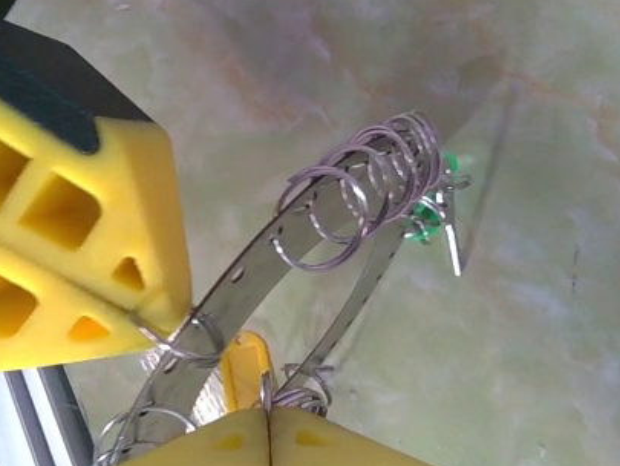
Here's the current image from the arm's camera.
The gripper needs to line up with the green key located at (x=434, y=223); what side-to-side move does that take? Roughly is fine. Tell me briefly.
Answer:
Maybe 7cm to the right.
how far is the green key located at (x=434, y=223) in front of gripper along the direction its pointing
Roughly is fine. Tell me briefly.
Answer:
15cm forward.
Straight-line distance, gripper fingertips to the yellow key located at (x=245, y=370)? Roughly is fine. Tell me briefly.
Answer:
About 17cm straight-line.
